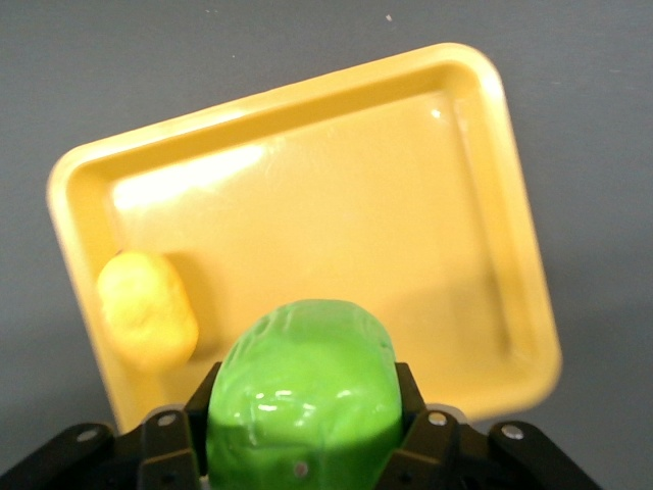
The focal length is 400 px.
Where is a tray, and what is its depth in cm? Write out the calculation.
Pixel: (491, 214)
Edges: (83, 316), (530, 215)
Span in pixels = sqrt((530 - 83)**2 + (316 - 215)**2) = 458 px
Physical span ~ 32.3 cm
Distance = focal length * physical span / span in pixels = 400 * 32.3 / 458 = 28.2 cm
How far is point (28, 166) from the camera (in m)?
0.303
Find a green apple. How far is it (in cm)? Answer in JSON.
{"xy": [304, 397], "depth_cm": 10.1}
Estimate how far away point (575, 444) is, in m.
0.315
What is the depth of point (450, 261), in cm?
30.1
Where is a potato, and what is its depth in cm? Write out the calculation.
Pixel: (149, 308)
Edges: (121, 252), (166, 370)
Span in pixels = sqrt((166 - 121)**2 + (370 - 252)**2) = 126 px
Physical span ~ 8.9 cm
Distance = focal length * physical span / span in pixels = 400 * 8.9 / 126 = 28.3 cm
